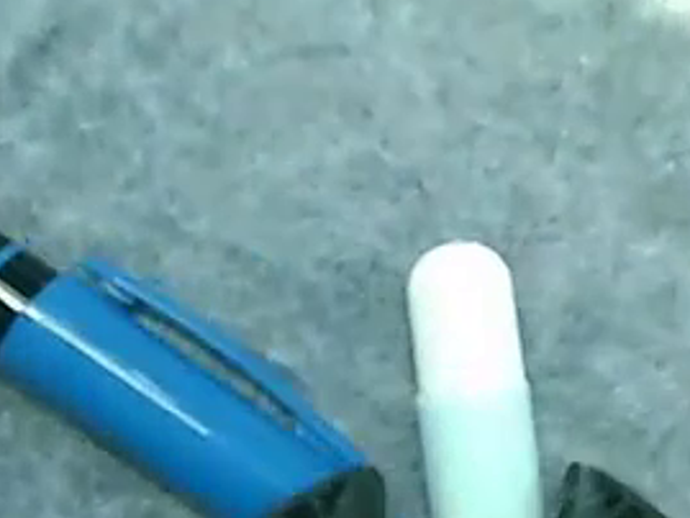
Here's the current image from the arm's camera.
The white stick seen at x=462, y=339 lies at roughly 12.1 centimetres from the camera.
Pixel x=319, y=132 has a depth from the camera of 12.7 centimetres.
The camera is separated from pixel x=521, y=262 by 12.5 centimetres.
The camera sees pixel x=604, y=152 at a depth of 12.4 centimetres.
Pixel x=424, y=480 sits 12.7 centimetres from the camera.
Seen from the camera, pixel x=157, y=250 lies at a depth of 12.9 centimetres.
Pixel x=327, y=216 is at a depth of 12.7 centimetres.
